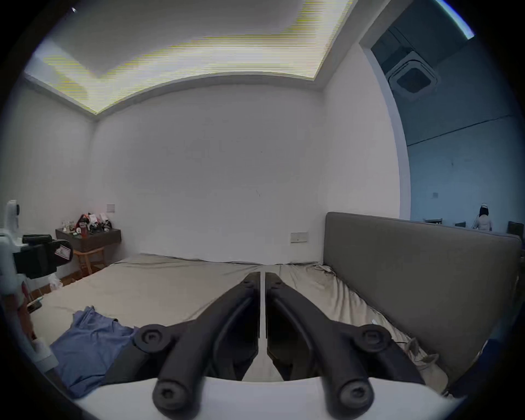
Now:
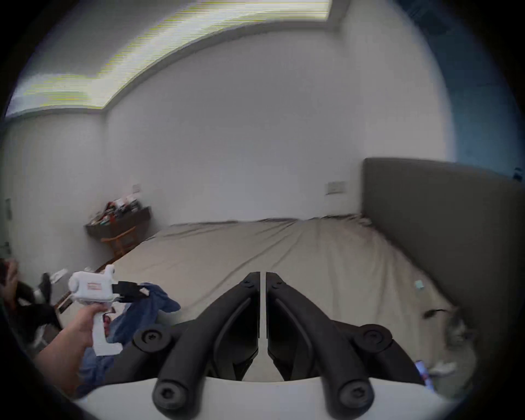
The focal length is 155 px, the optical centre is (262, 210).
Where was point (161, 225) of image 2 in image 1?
[129, 252]
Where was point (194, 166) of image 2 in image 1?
[170, 200]
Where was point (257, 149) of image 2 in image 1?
[231, 195]
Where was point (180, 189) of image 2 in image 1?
[153, 220]
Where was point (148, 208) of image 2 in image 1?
[119, 231]
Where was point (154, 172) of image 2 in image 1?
[131, 197]
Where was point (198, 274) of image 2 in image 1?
[166, 307]
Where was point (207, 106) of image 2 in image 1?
[192, 146]
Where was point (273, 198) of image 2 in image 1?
[241, 242]
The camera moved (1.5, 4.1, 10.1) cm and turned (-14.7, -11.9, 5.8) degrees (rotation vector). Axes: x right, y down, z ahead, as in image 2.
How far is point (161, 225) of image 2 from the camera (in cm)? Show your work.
In image 1: (129, 252)
Lens distortion: too large to triangulate
Depth by eye ≈ 162.0 cm
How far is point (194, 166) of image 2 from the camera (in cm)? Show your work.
In image 1: (170, 200)
Lens distortion: too large to triangulate
Depth by eye ≈ 134.8 cm
